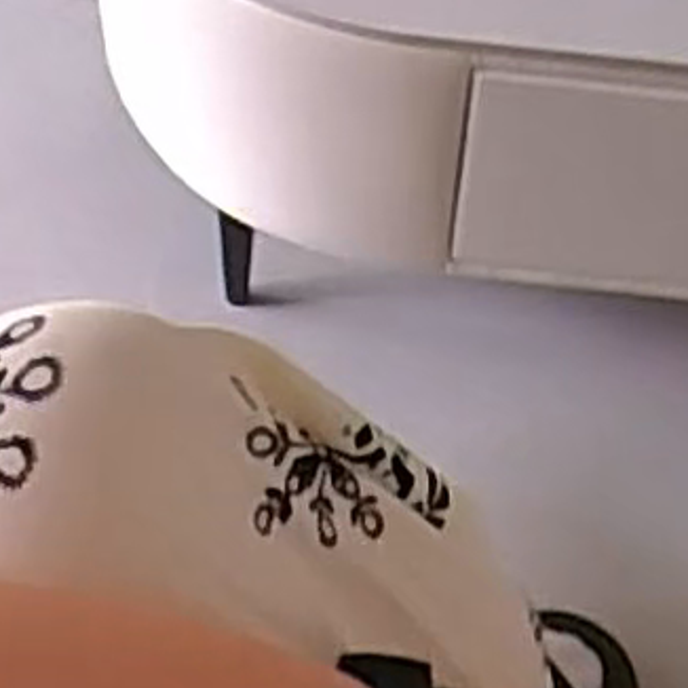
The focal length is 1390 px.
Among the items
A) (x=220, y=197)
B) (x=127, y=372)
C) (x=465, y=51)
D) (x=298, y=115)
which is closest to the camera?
(x=127, y=372)

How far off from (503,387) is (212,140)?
12.62 inches

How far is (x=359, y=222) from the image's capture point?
95.5cm

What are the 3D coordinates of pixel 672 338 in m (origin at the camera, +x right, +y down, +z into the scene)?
(0.250, -0.004, 1.045)

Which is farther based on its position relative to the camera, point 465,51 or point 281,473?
point 465,51

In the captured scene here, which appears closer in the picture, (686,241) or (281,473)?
(281,473)

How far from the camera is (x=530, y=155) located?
2.827 feet

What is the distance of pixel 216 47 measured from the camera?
0.866 metres

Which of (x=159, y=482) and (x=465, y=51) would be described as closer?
(x=159, y=482)

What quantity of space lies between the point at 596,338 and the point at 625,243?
0.163 m

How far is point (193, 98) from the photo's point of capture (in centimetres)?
91.6

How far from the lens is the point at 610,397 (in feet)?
3.516

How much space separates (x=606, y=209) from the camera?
2.929 ft

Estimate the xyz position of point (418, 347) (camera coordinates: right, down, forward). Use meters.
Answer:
(0.061, 0.002, 1.126)

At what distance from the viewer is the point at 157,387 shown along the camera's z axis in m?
0.355

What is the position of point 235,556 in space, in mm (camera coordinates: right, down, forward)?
(-26, 51, 344)

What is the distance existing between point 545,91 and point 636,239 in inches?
5.67

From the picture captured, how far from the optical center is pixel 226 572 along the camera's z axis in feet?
1.110

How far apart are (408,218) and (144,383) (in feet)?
1.973

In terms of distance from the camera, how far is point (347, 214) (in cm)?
95.2

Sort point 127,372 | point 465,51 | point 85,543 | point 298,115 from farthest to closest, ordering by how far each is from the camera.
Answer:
point 298,115 → point 465,51 → point 127,372 → point 85,543

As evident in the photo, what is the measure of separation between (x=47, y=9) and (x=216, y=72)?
0.504 meters

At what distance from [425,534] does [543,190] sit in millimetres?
504
